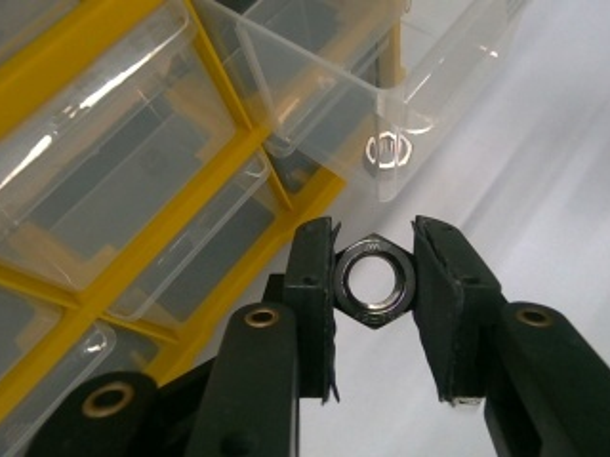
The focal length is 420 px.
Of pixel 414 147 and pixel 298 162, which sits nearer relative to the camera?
pixel 414 147

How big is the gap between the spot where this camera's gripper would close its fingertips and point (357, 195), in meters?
0.222

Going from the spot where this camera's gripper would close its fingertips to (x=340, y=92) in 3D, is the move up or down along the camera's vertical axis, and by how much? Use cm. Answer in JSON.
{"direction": "up", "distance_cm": 5.2}

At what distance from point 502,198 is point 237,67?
224 mm

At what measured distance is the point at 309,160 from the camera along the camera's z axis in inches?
11.99

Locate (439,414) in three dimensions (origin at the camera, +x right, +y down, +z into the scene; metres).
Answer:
(0.085, 0.117, 0.255)

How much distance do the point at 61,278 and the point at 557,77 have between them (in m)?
0.389

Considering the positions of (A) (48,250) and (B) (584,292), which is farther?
(B) (584,292)

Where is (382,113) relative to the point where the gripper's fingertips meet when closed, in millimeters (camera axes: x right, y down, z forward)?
(7, -44, 17)

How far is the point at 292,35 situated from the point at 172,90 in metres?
0.075

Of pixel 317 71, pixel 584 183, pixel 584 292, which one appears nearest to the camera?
pixel 317 71

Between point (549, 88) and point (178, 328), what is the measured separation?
35.2 cm

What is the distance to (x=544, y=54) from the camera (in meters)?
0.353

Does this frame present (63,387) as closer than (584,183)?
Yes

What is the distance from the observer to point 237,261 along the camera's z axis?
29.9 cm

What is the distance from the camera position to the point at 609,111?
12.48 inches

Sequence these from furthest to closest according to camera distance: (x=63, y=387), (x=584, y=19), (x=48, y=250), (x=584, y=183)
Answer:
1. (x=584, y=19)
2. (x=584, y=183)
3. (x=63, y=387)
4. (x=48, y=250)

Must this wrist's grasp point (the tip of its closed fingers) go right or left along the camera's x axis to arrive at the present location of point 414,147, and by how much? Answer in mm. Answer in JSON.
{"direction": "right", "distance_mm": 34}

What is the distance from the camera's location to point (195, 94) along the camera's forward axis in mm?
189

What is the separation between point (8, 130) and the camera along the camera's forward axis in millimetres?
134

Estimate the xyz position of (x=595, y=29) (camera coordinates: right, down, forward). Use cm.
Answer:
(26.2, -18.0, 35.3)

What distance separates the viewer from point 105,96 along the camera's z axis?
0.155 m

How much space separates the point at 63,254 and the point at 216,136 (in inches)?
3.44

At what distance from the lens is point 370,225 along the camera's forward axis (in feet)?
1.039

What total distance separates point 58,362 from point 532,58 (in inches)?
16.31

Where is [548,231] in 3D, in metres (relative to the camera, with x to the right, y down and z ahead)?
(0.177, 0.002, 0.288)

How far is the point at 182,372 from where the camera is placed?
0.941 feet
